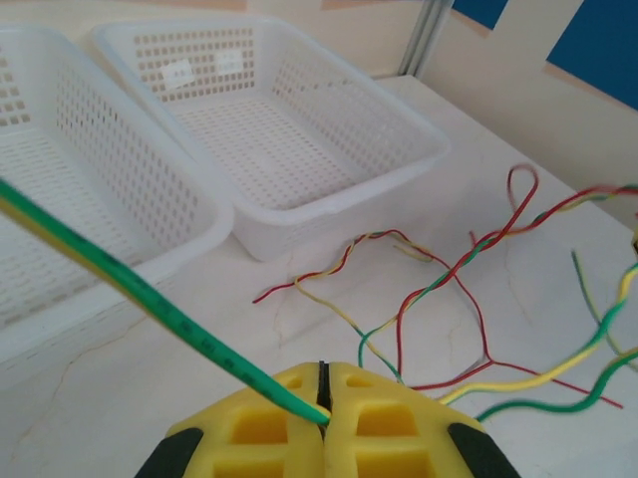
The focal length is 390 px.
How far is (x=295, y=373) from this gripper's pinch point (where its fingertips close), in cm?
1.3

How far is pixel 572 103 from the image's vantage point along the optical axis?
2.057ft

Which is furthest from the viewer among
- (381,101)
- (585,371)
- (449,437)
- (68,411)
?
(381,101)

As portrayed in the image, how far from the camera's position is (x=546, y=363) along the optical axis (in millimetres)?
379

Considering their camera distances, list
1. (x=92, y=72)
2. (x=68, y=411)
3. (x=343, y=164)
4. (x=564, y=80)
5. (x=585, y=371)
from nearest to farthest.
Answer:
(x=68, y=411) < (x=92, y=72) < (x=585, y=371) < (x=343, y=164) < (x=564, y=80)

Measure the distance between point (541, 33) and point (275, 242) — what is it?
59.5 centimetres

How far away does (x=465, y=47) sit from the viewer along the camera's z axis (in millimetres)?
733

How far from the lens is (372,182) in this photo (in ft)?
1.113

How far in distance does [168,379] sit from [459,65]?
745 mm

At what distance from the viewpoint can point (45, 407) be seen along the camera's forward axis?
26.2cm

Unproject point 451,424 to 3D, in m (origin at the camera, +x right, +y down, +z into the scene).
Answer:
(0.021, 0.030, 0.063)

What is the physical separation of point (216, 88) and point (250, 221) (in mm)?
306

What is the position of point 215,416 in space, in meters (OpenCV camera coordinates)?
(-0.018, 0.031, 0.067)

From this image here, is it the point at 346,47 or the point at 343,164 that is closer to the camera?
the point at 343,164

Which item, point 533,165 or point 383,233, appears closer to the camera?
point 383,233

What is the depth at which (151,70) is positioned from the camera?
47.3cm

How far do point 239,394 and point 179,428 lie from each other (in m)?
0.014

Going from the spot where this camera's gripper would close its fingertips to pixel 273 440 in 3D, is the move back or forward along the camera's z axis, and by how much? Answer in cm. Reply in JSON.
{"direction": "back", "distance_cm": 2.2}

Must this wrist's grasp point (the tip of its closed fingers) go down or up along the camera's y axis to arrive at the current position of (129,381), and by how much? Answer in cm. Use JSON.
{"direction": "down", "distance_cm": 7.0}

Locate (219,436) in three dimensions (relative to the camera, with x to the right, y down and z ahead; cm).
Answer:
(-1.6, 3.1, 6.1)

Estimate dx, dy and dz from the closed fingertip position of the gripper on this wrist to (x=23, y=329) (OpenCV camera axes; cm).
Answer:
(-14.7, 1.0, 9.7)

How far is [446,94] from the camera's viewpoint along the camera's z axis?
791mm

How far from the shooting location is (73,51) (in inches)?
14.81

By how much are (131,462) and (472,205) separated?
470mm

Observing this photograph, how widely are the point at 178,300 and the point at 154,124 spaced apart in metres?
0.149

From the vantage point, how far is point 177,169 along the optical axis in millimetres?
300

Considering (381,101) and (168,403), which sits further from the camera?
(381,101)
